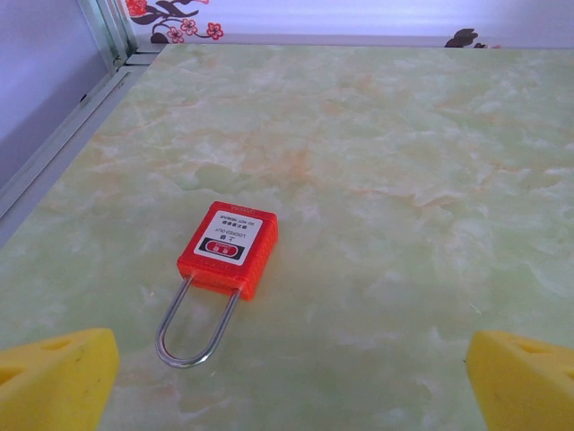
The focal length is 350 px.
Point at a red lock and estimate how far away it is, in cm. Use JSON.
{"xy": [229, 249], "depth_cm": 17.8}
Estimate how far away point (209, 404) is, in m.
0.15
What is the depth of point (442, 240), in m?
0.20
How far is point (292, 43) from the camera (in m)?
0.41
